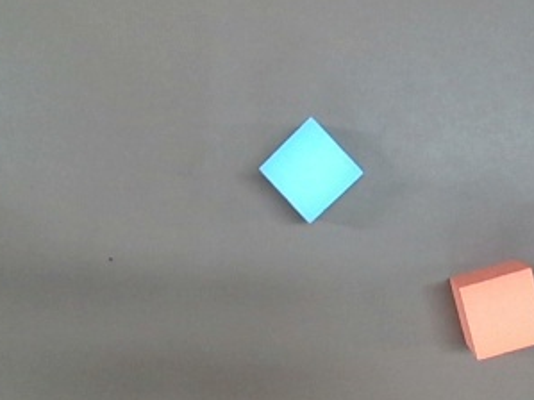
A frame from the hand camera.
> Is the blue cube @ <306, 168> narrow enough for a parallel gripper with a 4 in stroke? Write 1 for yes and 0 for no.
1
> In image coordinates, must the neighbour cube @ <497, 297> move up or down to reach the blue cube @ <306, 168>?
up
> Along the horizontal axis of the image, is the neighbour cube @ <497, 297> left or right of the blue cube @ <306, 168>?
right
